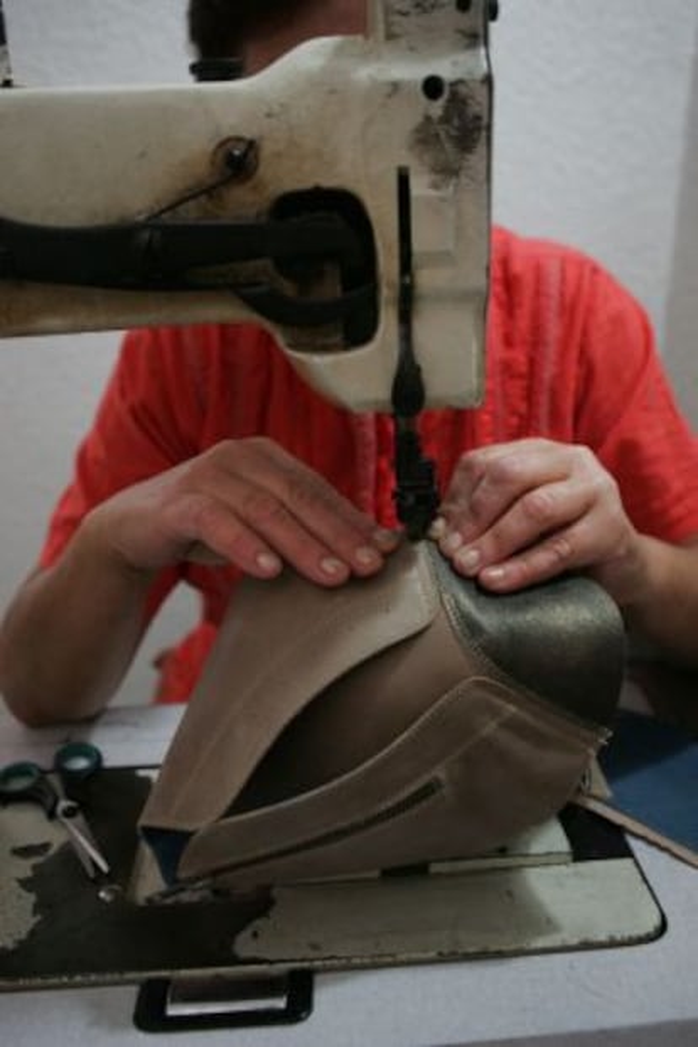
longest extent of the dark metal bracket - 3.4 in
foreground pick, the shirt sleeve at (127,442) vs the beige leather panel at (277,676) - the beige leather panel
